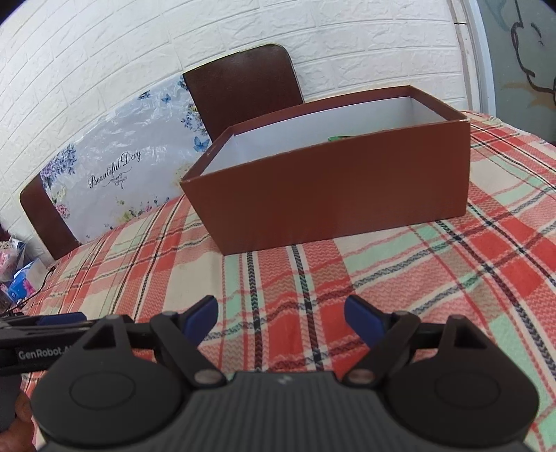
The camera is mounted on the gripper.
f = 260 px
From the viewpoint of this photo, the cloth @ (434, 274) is eighteen centimetres away.
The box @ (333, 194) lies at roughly twenty-two centimetres from the camera.
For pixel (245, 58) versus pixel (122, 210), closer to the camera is pixel (245, 58).
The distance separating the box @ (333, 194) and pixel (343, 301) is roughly nine centimetres.
